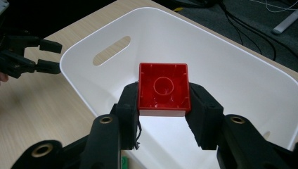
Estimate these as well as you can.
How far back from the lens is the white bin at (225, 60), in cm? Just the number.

22.2

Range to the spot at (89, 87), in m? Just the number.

0.266

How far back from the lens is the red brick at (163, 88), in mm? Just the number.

104

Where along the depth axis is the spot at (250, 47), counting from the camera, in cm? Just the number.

127.8

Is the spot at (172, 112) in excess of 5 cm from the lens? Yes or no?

Yes

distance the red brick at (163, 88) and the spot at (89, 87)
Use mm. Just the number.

197

